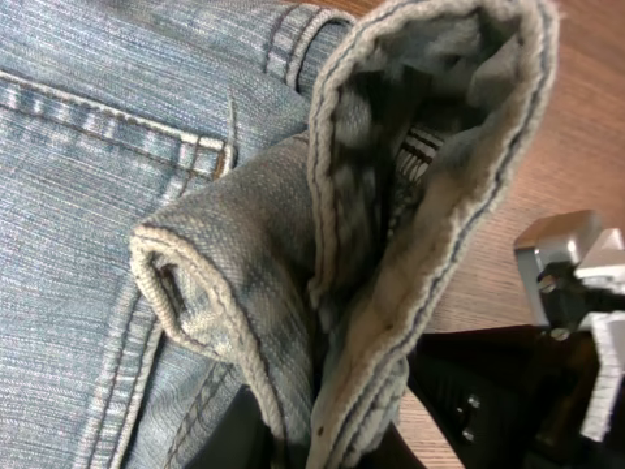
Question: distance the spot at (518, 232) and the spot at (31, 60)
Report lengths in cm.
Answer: The distance is about 27.8 centimetres.

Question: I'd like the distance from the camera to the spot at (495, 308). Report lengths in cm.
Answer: It's roughly 28.5 centimetres from the lens.

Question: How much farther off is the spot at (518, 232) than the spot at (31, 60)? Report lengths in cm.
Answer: Approximately 10.4 centimetres.

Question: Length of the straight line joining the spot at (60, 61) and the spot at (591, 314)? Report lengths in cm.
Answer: I'd say 22.8 centimetres.

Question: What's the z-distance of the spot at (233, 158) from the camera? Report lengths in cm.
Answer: I'd estimate 20.0 centimetres.

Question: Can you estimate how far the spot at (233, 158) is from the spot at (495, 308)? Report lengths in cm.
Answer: My estimate is 20.1 centimetres.

